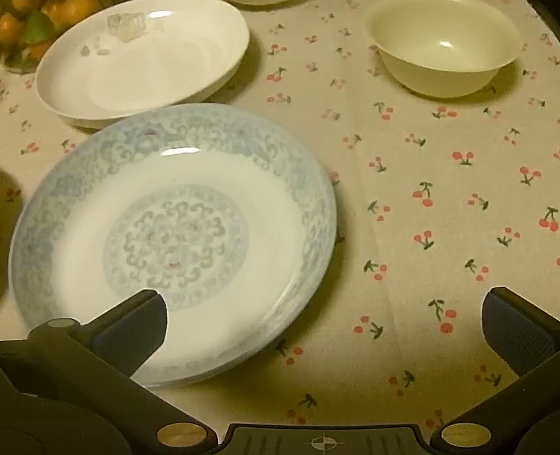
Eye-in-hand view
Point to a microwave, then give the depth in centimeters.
I'd need a view that shows the microwave, and this one doesn't.

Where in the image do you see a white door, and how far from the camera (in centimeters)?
I can't tell, because I don't see any white door.

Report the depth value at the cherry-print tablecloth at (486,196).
26.8 cm

